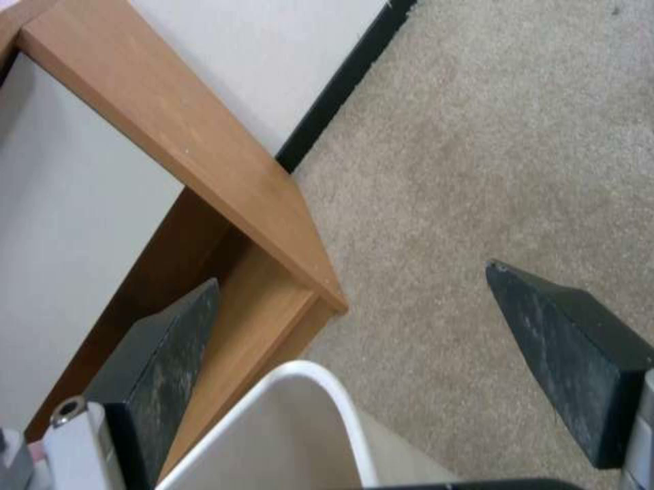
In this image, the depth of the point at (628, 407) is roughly 2.8 inches.
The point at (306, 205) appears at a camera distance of 28.6 inches.
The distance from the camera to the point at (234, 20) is 24.8 inches.
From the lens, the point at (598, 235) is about 14.2 inches away.
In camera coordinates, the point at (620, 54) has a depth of 16.9 inches.
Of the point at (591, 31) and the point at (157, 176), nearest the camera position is the point at (157, 176).
